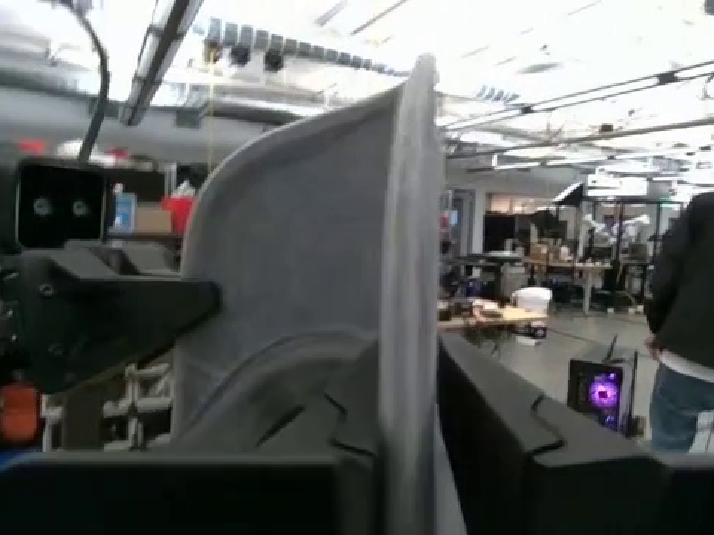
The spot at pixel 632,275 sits 19.1 feet from the camera.
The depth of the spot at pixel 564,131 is 18.5 feet.
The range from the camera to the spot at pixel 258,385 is 0.6 feet.
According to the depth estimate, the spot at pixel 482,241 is 19.2 feet from the camera.
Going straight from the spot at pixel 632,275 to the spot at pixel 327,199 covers 21.8 feet.
